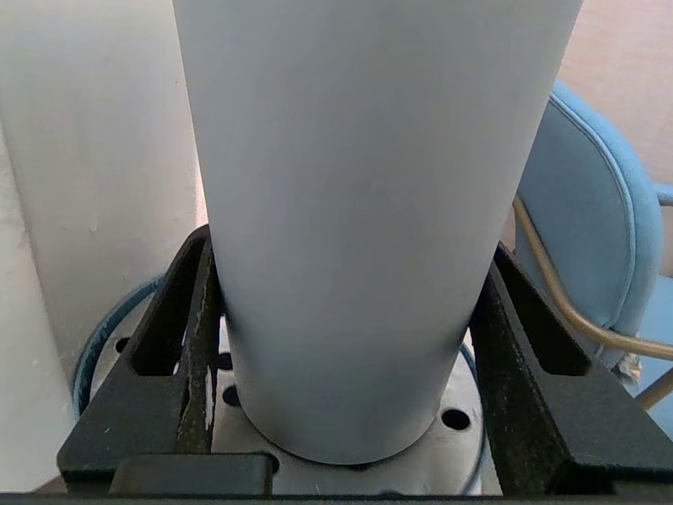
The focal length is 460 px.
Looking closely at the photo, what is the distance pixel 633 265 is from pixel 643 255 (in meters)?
0.01

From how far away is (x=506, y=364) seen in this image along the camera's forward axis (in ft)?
0.30

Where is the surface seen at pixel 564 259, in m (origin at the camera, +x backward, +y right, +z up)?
(-0.677, 0.320, -0.011)

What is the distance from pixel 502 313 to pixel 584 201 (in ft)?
2.02

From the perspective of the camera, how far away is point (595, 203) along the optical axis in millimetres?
607

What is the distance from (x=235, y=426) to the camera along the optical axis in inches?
5.11

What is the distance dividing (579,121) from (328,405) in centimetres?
67.9

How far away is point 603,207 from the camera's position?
0.59m

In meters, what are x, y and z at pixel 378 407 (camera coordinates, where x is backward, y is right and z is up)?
(-0.106, 0.009, -0.036)

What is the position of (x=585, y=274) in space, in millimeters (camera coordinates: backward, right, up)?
(-620, 319, -29)

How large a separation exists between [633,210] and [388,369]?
1.817ft

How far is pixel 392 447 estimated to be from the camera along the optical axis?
0.396 ft

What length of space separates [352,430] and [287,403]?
0.68 inches

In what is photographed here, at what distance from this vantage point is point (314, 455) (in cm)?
11.9

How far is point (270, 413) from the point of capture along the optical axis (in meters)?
0.12

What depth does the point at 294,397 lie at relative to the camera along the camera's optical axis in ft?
0.34

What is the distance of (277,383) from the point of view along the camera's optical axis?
10.4 centimetres
